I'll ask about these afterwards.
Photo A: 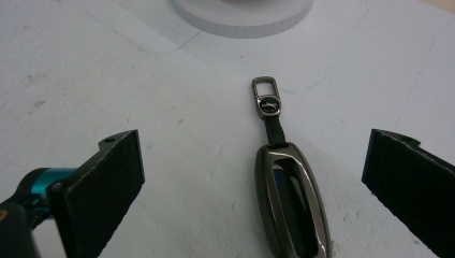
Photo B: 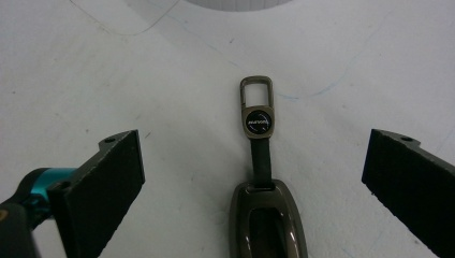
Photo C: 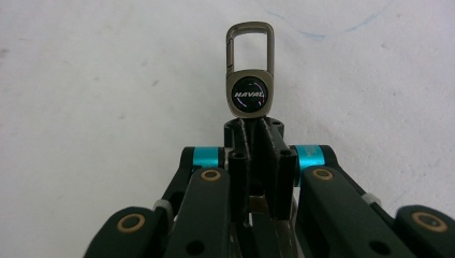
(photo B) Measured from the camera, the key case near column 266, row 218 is 5.0 inches away.
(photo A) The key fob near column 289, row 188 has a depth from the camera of 6.3 inches.
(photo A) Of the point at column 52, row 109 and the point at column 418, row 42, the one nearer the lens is the point at column 52, row 109.
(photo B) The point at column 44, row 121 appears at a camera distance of 6.6 inches.
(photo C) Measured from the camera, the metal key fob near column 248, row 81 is 3.3 inches away.
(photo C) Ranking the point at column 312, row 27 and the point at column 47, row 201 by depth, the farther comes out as the point at column 47, row 201.
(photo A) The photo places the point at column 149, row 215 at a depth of 6.4 inches.
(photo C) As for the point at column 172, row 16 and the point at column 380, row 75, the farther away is the point at column 172, row 16.
